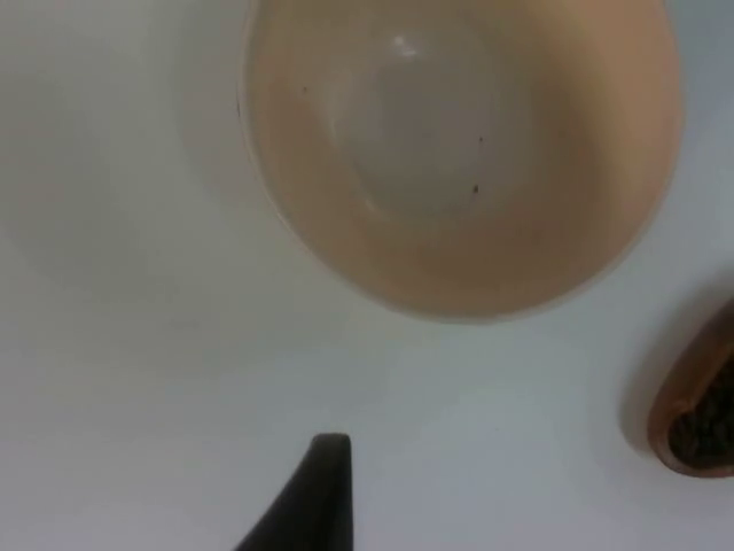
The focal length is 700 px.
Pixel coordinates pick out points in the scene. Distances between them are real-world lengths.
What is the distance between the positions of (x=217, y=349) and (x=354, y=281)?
0.073 m

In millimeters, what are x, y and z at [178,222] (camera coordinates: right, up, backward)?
(-76, 26, -278)

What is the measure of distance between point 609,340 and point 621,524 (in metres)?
0.081

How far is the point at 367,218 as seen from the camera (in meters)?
0.285

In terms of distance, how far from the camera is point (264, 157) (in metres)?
0.239

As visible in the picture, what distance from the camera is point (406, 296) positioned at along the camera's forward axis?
251mm

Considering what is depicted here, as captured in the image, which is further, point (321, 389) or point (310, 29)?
point (321, 389)

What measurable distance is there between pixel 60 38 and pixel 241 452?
17.5 centimetres

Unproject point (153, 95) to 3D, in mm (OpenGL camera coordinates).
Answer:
(-85, 75, -276)

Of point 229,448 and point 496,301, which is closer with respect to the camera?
point 496,301

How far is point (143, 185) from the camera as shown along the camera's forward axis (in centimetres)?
27.6

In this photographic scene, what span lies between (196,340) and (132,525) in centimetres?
7.6

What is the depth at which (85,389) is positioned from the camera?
27.4cm

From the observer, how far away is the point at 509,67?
0.286 meters

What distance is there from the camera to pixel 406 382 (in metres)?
0.294

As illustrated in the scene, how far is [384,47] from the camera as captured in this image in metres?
0.290

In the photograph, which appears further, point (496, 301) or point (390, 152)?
point (390, 152)

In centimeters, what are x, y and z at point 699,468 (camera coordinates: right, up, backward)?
(13.7, -7.6, -29.8)

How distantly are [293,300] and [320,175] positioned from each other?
0.170 ft

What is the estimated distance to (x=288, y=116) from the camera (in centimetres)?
26.2

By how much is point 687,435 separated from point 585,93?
0.149 m
